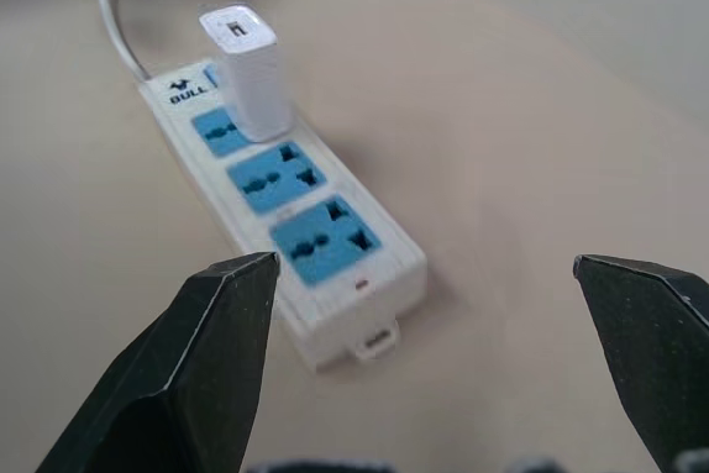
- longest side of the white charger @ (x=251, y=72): 6.1 centimetres
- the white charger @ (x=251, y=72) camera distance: 20.5 centimetres
